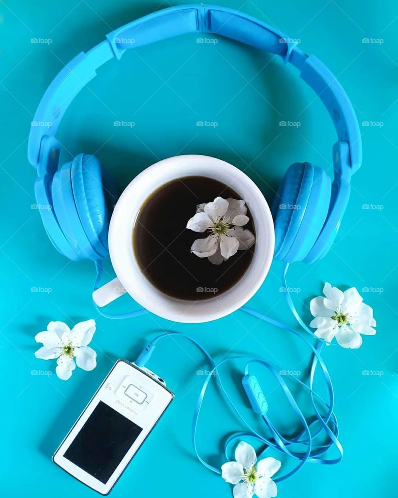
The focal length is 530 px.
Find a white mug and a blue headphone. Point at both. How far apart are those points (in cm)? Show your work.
White mug: pixel (129, 261), depth ~ 27.8 cm
Blue headphone: pixel (85, 171), depth ~ 28.4 cm
Gap in the image plane ~ 5.4 cm
Depth gap = 28.4 - 27.8 = 0.6 cm
Distance = sqrt(gap in the image plane**2 + depth gap**2) = sqrt(5.4**2 + 0.6**2) = 5.4 cm
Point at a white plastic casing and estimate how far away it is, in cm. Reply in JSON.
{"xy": [127, 402], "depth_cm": 32.2}
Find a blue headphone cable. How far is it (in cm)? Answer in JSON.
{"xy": [256, 393], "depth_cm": 32.5}
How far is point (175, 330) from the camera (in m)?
0.333
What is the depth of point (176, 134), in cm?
32.2
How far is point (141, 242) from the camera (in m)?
0.292
